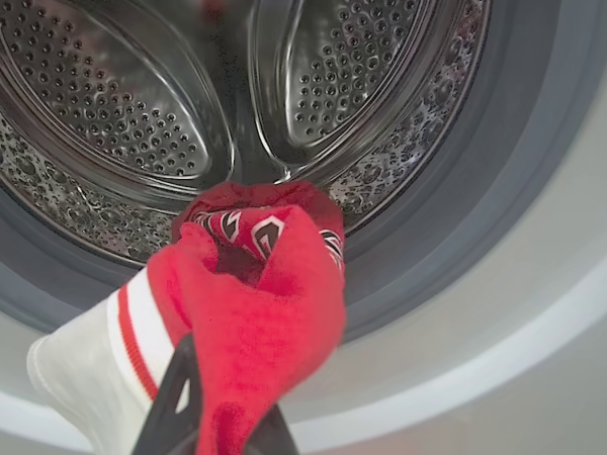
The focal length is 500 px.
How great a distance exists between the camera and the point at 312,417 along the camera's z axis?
32.0cm

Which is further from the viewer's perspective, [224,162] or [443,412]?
[224,162]

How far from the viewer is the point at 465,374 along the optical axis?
0.32 m

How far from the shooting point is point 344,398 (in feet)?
1.03

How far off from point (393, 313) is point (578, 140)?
121 millimetres

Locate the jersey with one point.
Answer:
(259, 310)

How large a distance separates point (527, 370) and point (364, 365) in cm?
9.9

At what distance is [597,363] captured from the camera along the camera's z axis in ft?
1.08

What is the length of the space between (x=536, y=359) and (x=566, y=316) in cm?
3.6

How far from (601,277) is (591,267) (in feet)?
0.04

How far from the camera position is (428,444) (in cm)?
36.4

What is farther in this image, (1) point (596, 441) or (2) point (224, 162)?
(2) point (224, 162)

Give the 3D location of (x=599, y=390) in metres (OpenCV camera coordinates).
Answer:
(0.192, 0.108, 0.349)

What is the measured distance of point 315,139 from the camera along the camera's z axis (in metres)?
0.62

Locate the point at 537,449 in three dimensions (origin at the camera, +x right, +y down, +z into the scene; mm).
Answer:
(177, 169, 391)

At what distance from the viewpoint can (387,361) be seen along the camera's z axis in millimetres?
305

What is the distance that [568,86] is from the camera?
9.17 inches

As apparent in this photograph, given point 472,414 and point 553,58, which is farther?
point 472,414
